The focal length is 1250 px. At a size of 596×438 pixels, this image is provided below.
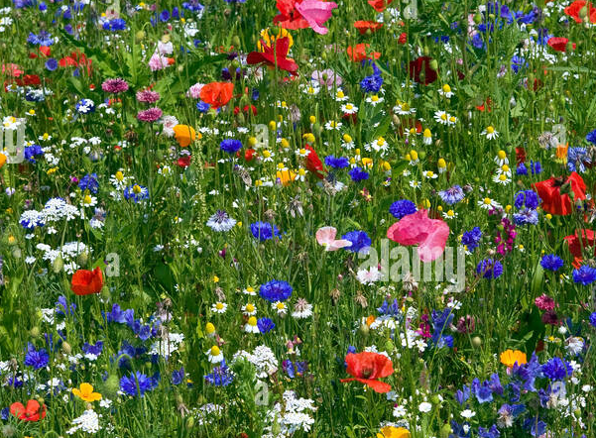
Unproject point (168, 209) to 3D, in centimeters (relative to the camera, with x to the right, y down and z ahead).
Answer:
(-45, -3, 446)

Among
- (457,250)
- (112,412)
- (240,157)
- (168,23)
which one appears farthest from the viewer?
(168,23)

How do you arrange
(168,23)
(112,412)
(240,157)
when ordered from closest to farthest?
(112,412)
(240,157)
(168,23)

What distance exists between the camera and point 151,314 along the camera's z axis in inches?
156

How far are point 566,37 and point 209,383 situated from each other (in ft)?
9.26

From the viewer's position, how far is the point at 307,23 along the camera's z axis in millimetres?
4847

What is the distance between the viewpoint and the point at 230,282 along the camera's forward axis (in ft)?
13.1

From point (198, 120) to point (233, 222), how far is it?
0.92 meters

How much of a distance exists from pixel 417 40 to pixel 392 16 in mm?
290

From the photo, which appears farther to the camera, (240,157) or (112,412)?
(240,157)

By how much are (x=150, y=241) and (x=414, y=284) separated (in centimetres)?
95

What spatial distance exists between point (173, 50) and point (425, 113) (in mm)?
1083

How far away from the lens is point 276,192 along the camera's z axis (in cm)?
450

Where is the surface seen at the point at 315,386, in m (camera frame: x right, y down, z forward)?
(0.05, 0.49, 3.62)

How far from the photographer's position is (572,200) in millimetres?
4215

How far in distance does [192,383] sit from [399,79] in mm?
1946

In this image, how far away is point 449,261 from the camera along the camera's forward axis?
409 centimetres

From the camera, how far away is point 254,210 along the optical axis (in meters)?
4.42

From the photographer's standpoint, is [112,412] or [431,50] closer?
[112,412]

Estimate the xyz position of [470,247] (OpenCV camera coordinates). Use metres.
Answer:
(0.57, 0.09, 4.13)

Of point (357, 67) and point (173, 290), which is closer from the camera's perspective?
point (173, 290)

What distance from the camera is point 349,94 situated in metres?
5.17

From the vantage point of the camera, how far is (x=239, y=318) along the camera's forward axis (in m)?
3.89
